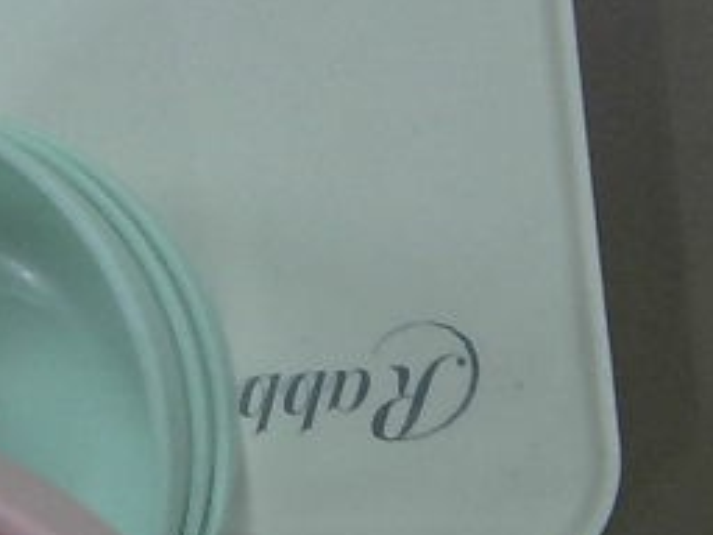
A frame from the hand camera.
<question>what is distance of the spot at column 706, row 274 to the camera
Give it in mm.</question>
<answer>I'd estimate 291 millimetres.</answer>
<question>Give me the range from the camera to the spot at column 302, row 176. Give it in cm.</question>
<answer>Around 31 centimetres.</answer>
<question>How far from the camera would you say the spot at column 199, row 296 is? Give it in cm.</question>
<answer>Depth: 28 centimetres.</answer>
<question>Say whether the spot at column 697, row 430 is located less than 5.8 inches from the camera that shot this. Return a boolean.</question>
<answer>false</answer>
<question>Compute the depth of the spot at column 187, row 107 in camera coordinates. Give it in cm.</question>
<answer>31 centimetres, roughly.</answer>
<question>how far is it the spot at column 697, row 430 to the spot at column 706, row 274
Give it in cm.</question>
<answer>Looks like 3 centimetres.</answer>
